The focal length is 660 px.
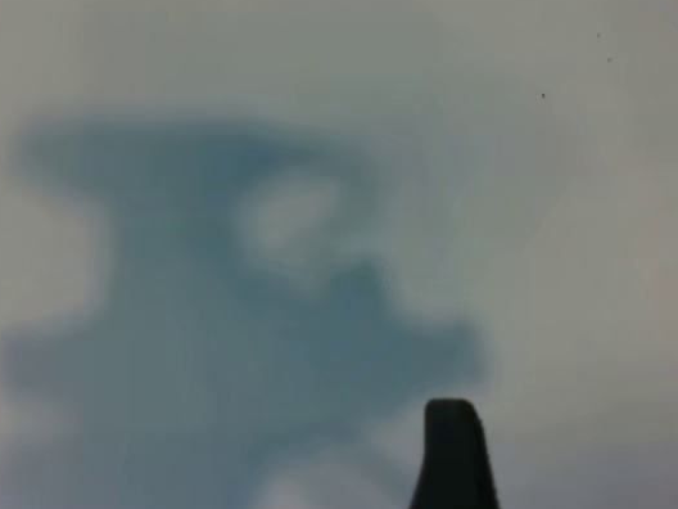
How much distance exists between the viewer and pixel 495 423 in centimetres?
20.4

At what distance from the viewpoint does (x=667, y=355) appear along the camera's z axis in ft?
0.686

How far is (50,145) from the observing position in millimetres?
217

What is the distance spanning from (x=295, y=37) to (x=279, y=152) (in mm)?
43

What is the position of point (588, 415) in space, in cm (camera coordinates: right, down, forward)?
(7.6, 4.9, 20.6)

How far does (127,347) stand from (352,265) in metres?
0.073

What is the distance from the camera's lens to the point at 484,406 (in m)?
0.205

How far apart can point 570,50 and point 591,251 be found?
0.071 m

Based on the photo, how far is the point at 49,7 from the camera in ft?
0.752

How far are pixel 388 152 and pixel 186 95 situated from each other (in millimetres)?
71

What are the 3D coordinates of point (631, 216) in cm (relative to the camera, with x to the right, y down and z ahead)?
(9.5, -1.2, 21.7)

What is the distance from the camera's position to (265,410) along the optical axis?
0.201 meters

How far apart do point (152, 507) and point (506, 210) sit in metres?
0.141

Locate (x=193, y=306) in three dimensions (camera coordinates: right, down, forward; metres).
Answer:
(-0.045, 0.016, 0.206)

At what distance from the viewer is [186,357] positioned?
20.3 centimetres

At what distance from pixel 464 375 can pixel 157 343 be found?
0.309 feet

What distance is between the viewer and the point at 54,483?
19.6 centimetres

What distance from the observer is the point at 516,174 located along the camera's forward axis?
0.219 metres
